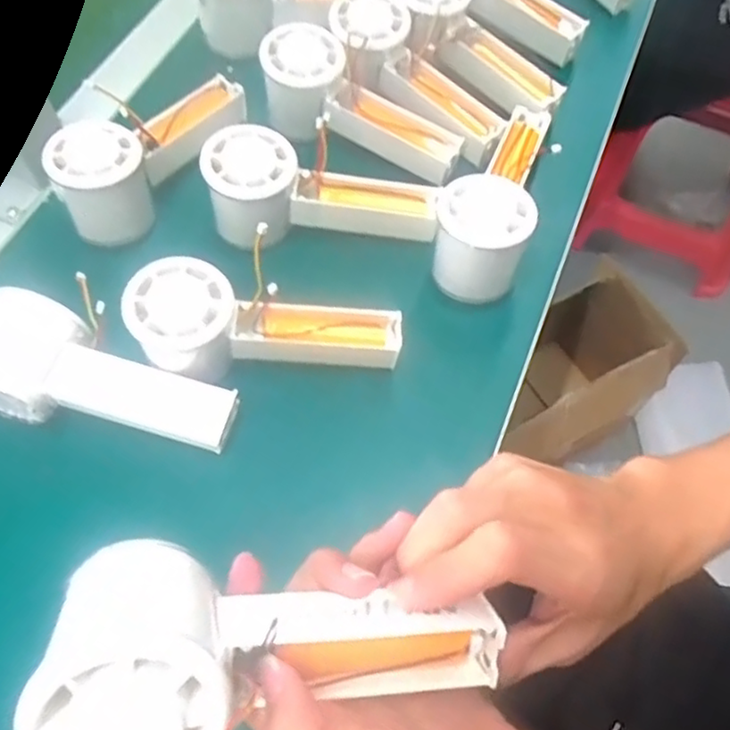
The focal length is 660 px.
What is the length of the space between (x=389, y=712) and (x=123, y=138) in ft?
1.165

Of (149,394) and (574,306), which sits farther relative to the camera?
(574,306)

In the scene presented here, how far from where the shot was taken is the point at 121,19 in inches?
80.25

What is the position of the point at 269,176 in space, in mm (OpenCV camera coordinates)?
(-57, -113, 398)

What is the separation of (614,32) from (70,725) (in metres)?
0.618

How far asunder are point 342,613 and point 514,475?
92 mm

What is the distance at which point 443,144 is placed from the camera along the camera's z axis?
454 millimetres

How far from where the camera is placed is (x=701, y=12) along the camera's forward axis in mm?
879

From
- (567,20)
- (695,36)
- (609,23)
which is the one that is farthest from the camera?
(695,36)

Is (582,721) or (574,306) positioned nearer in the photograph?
(582,721)

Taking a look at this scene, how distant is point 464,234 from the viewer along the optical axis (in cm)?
37.6

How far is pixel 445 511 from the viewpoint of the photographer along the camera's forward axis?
0.785ft

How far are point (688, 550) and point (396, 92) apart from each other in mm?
353

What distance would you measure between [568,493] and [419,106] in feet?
1.032

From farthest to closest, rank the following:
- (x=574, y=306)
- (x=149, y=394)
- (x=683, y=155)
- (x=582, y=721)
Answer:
1. (x=683, y=155)
2. (x=574, y=306)
3. (x=582, y=721)
4. (x=149, y=394)

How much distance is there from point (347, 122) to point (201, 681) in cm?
37.4

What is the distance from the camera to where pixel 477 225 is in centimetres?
37.8

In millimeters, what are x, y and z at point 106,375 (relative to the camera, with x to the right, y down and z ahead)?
(-142, 6, 364)

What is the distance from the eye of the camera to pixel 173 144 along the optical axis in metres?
0.445

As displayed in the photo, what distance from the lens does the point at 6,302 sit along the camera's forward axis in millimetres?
358

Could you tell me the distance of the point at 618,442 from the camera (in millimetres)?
1120

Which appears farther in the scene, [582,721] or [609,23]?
[609,23]

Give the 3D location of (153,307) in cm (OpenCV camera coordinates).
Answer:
(-11.3, -3.1, 35.4)
